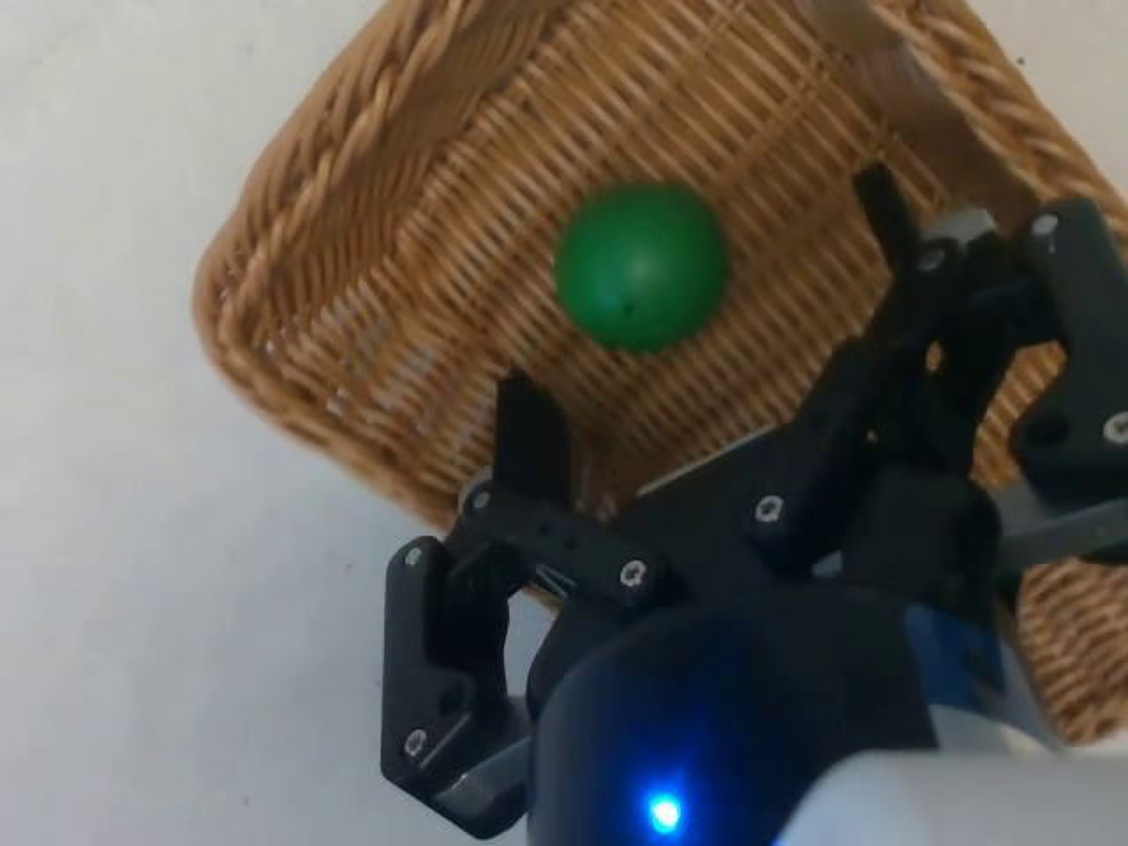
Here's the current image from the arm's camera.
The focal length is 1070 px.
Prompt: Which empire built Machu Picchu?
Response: The Inca Empire

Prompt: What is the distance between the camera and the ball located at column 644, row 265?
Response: It's about 26.1 cm away.

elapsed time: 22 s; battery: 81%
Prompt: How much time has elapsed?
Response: 22 seconds have elapsed.

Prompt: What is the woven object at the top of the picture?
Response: It is a brown wicker basket.

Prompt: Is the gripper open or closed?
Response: It is open.

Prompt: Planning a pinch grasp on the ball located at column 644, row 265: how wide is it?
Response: It's about 4.5 cm across.

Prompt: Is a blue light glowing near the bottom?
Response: Yes, it is.

